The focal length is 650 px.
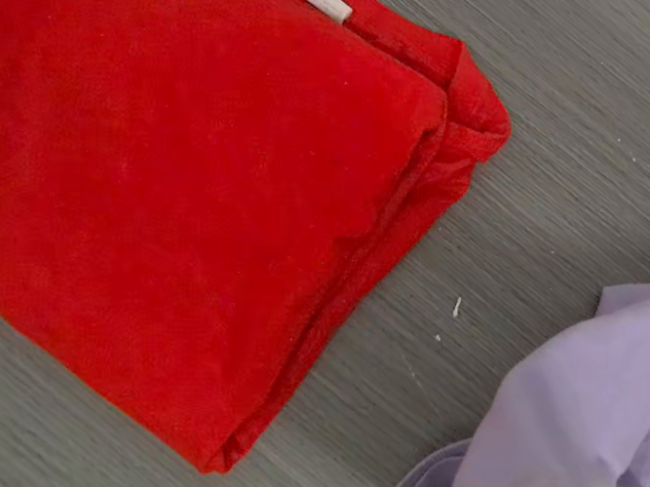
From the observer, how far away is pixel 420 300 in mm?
336

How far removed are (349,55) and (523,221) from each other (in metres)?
0.127

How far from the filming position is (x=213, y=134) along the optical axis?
0.326 m

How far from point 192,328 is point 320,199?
2.97 inches

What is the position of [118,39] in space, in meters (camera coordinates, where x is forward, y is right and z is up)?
(0.338, -0.091, 0.091)

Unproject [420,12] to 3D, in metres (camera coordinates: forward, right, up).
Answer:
(0.388, 0.059, 0.132)

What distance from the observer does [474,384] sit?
32.5cm

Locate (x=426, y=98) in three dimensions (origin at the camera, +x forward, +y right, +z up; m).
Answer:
(0.314, 0.050, 0.066)

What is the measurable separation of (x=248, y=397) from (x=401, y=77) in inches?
5.99

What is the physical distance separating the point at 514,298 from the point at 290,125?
14.1cm

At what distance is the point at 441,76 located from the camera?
14.47 inches

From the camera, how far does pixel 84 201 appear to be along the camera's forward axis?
0.311 m

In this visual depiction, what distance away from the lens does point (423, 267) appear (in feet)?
1.117

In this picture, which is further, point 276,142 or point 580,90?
point 580,90

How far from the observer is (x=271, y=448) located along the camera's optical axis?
1.030 feet

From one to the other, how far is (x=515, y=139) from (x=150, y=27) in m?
0.196

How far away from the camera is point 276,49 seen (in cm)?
33.0

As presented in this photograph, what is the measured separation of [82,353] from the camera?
0.302 metres

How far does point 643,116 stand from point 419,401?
22.0 cm

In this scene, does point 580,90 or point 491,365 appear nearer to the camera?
point 491,365
